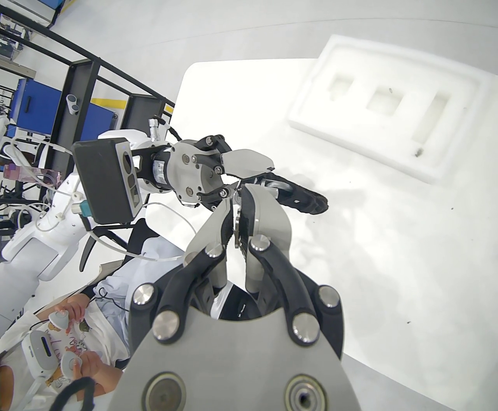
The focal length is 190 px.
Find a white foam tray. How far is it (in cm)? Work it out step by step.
Location: (402, 107)
Edge pixels: (366, 156), (410, 49)
Apparent size = √((410 - 366)² + (156 - 49)²) = 116 px
Physical size ≈ 21.4 cm
Depth = focal length · physical size / apparent size = 190 · 21.4 / 116 = 35.1 cm
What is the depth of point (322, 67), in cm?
38.5
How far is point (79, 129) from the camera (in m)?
0.731
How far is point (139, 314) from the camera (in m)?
0.063
